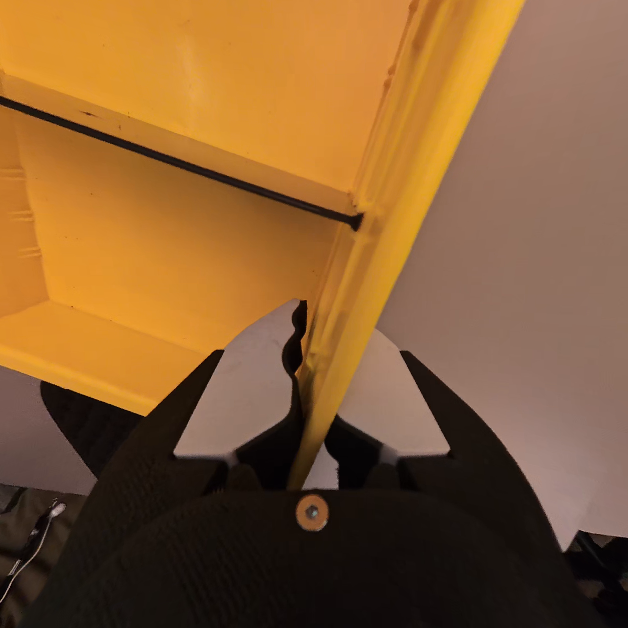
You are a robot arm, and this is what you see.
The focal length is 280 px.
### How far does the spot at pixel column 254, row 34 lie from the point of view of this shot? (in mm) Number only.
117

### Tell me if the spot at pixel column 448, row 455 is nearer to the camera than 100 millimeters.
yes

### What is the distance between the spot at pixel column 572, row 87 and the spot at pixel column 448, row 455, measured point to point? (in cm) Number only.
14.9

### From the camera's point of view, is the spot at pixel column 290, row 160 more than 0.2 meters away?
no

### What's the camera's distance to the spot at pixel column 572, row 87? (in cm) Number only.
11.0

